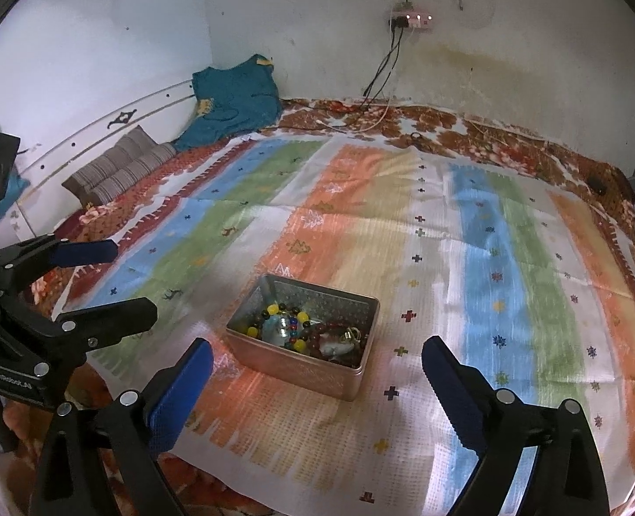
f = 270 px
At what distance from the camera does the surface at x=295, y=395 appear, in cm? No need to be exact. 26 cm
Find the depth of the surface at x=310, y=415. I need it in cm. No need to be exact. 24 cm
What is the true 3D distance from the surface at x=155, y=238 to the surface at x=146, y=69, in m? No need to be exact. 0.90 m
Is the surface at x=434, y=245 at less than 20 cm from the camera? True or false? false
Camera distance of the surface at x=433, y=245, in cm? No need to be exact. 42 cm
